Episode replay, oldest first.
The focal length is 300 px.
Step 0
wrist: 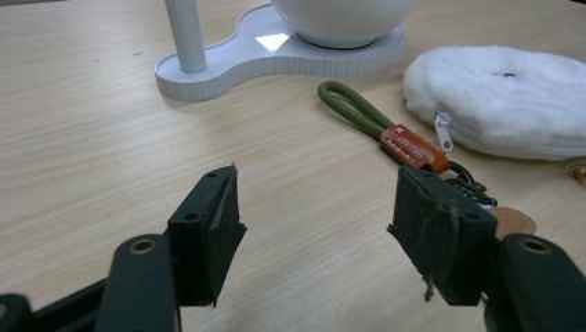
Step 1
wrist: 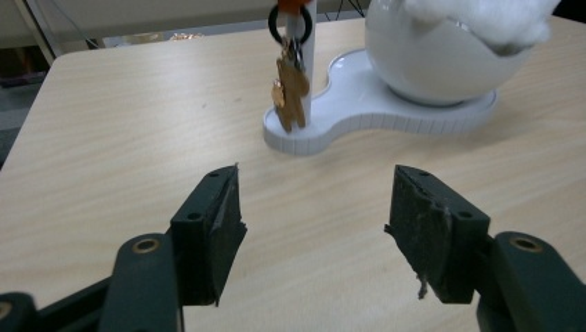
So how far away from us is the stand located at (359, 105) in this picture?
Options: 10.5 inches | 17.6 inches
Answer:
10.5 inches
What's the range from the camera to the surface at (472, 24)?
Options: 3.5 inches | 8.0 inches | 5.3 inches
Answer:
8.0 inches
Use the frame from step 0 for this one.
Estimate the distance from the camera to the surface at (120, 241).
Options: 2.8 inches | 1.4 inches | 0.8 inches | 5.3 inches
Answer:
5.3 inches
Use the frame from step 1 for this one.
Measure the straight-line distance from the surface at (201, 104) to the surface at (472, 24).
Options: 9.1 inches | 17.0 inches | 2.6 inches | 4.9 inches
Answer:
9.1 inches
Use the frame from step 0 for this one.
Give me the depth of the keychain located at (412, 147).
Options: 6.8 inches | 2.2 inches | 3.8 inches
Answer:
6.8 inches
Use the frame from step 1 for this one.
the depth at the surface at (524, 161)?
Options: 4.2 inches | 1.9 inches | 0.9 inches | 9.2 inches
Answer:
9.2 inches
